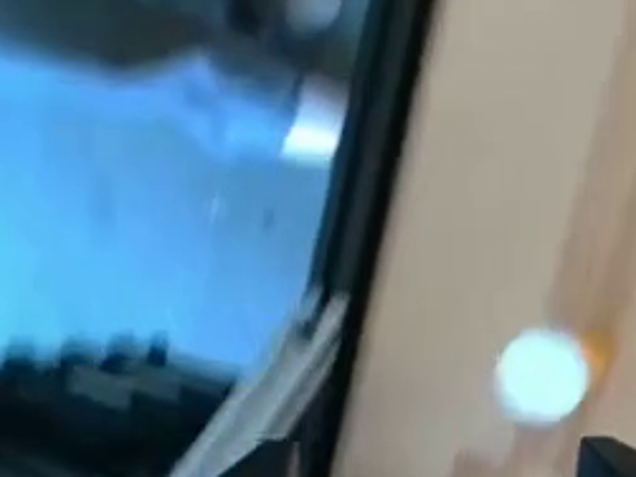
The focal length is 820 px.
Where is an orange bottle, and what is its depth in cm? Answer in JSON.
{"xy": [543, 371], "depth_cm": 24.4}
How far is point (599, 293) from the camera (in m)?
0.299
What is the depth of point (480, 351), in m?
0.319
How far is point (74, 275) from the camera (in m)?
1.420
